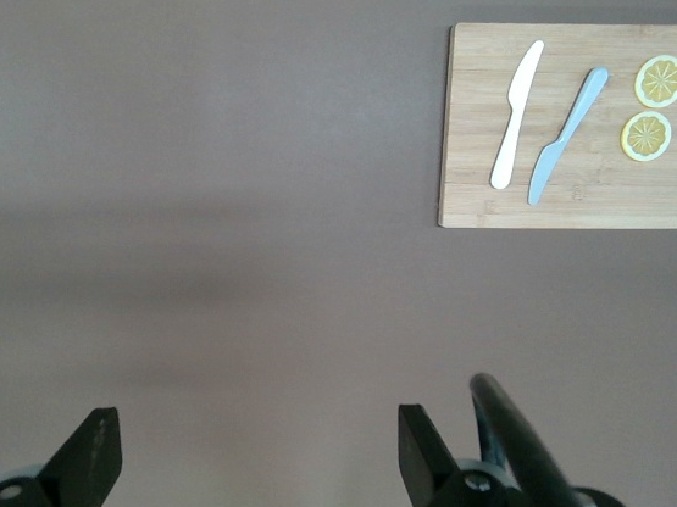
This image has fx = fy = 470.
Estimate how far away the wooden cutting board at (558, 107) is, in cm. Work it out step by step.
Real size ≈ 23.6 cm
Edges: (558, 226), (559, 24)
Size in pixels = √((559 - 558)² + (226 - 24)²) = 202 px
Distance = focal length · real size / size in pixels = 470 · 23.6 / 202 = 54.9 cm
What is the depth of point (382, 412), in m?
0.638
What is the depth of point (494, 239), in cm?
59.4
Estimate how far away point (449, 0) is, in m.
0.541
